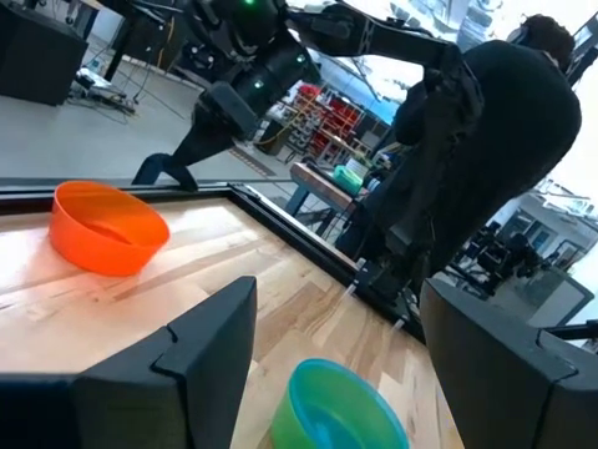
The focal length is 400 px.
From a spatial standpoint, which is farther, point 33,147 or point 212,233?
point 33,147

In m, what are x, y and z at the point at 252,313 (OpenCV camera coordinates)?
(-0.011, 0.022, 0.100)

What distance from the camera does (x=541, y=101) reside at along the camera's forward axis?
56.2 centimetres

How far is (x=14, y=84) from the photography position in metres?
3.015

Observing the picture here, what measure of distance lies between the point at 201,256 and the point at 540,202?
15.787 ft

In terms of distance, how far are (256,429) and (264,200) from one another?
63.4 cm

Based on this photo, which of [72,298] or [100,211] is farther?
[100,211]

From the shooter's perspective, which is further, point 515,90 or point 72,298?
point 515,90

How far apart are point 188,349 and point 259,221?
0.773 m

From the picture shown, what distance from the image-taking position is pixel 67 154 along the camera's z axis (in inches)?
111.41

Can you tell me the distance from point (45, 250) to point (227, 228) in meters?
0.337

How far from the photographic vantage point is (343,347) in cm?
56.3

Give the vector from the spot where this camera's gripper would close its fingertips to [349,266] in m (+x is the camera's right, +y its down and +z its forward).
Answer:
(0.095, 0.069, 0.751)

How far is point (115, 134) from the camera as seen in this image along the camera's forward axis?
3.710m

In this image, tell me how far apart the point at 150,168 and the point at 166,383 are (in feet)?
2.260

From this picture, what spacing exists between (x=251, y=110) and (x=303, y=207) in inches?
62.49

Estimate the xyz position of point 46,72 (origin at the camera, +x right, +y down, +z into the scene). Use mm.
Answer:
(-1957, -1175, 3159)

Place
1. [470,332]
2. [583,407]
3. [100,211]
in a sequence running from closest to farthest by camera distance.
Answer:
1. [583,407]
2. [470,332]
3. [100,211]

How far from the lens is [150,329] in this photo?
0.375 m

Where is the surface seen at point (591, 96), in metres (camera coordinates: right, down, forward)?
(2.947, -1.288, 3.961)

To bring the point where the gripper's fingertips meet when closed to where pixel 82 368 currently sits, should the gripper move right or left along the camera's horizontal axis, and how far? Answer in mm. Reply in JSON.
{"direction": "left", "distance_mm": 173}

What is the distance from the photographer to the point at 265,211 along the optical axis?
88.2cm

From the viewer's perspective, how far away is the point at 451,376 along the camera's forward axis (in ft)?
0.285

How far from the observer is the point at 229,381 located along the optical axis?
0.084 metres

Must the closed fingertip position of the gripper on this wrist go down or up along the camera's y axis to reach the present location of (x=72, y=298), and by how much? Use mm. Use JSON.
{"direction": "down", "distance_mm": 45}

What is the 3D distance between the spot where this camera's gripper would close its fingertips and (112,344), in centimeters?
29.1

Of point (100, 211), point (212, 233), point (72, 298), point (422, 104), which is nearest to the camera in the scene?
point (72, 298)
